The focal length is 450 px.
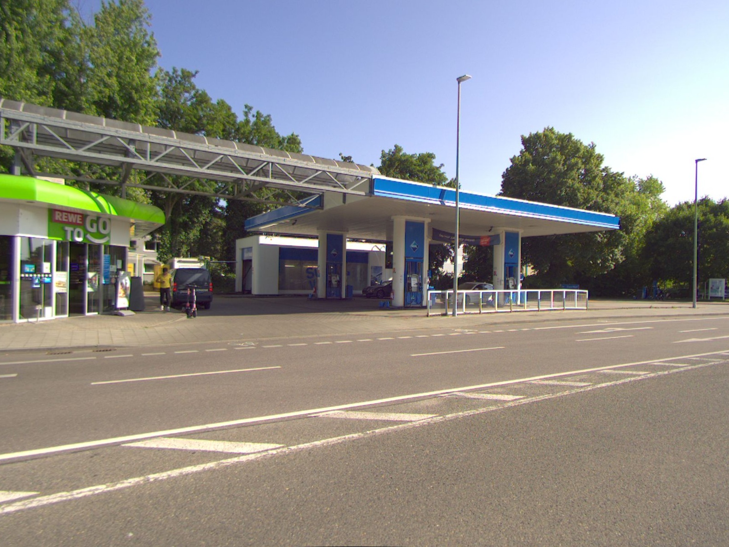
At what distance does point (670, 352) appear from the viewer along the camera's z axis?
31.6 ft

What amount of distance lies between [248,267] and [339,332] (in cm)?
2743

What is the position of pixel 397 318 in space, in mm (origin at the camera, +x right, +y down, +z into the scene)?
(1251, 1672, 17320)

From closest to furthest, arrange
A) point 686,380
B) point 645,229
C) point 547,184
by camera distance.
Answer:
point 686,380
point 547,184
point 645,229

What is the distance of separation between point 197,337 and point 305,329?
3234mm

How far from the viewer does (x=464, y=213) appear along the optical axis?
23920 mm

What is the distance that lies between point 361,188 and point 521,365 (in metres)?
11.8

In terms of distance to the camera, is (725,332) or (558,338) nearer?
(558,338)

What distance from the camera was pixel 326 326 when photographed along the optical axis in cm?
1475

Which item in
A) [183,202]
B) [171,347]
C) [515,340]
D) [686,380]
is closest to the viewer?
[686,380]

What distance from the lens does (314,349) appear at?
975 cm

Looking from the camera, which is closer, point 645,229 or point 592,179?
point 592,179

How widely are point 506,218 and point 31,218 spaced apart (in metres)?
21.9

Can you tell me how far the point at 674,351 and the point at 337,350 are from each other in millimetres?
7329

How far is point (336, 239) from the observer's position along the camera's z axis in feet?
104

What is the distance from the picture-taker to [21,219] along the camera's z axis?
42.1 ft

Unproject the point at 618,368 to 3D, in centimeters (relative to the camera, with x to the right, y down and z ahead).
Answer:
(432, 155, 768)

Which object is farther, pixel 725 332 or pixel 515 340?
pixel 725 332

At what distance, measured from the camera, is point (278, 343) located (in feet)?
35.6

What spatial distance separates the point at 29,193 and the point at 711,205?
2443 inches

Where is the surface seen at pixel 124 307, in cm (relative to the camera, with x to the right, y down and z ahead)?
(-863, 116, 1597)

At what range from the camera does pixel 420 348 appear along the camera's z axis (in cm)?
994

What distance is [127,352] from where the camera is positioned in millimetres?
9265
